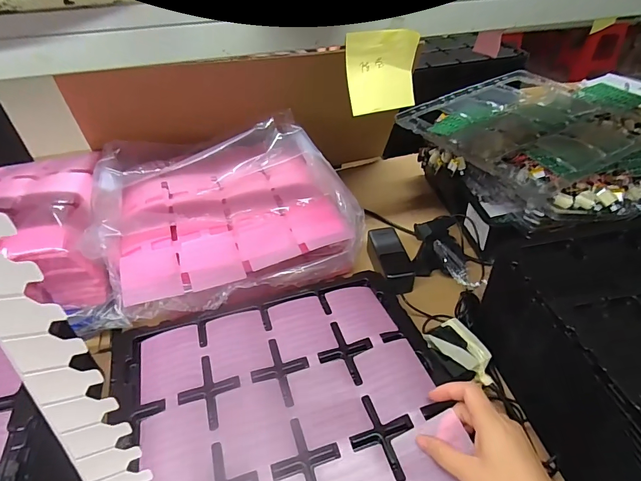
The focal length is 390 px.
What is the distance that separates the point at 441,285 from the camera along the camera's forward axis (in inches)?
27.94

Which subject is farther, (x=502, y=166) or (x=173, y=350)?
(x=502, y=166)

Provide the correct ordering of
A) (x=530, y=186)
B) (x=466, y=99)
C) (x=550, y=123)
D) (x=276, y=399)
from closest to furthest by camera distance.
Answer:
(x=276, y=399) → (x=530, y=186) → (x=550, y=123) → (x=466, y=99)

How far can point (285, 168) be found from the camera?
65.3cm

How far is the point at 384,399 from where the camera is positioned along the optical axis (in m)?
0.43

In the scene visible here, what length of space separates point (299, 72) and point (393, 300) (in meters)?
0.59

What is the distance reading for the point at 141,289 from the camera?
1.619 ft

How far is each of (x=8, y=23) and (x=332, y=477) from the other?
0.47 metres

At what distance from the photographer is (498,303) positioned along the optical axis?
1.752 feet

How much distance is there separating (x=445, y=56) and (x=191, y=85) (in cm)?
61.4

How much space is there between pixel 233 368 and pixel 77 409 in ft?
0.94

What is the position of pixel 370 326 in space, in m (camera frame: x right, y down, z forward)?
(0.065, 0.110, 0.500)

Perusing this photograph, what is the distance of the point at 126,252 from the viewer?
53.4cm

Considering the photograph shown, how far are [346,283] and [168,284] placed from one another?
243 millimetres

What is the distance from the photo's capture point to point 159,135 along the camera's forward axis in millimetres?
839

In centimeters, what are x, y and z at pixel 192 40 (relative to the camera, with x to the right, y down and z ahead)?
(-11.0, -17.2, 33.4)

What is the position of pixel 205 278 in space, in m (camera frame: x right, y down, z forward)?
(-0.154, 0.051, 0.520)

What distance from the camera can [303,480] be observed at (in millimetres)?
373

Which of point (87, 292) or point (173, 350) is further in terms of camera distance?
point (87, 292)

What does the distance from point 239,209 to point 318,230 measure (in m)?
0.14

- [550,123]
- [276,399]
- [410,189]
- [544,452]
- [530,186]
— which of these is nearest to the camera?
[276,399]

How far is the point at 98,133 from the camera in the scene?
0.75 metres

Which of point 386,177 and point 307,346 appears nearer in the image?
point 307,346
